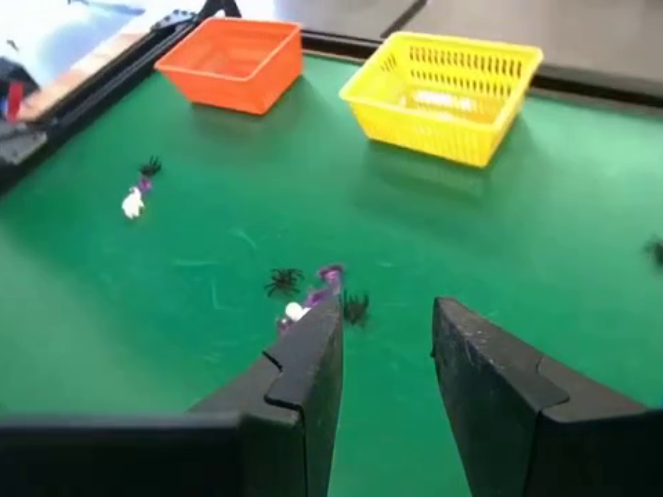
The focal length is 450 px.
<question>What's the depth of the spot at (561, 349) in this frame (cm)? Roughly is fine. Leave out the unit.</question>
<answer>29</answer>
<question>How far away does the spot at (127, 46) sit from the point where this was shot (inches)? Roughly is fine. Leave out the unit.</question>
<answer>27</answer>
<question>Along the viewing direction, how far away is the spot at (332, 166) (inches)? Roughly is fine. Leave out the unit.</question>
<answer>18</answer>
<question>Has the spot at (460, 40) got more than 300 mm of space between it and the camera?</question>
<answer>yes</answer>
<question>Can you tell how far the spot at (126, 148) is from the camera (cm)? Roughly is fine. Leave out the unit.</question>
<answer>56</answer>
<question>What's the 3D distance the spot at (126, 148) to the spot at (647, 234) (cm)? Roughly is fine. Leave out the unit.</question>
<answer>55</answer>
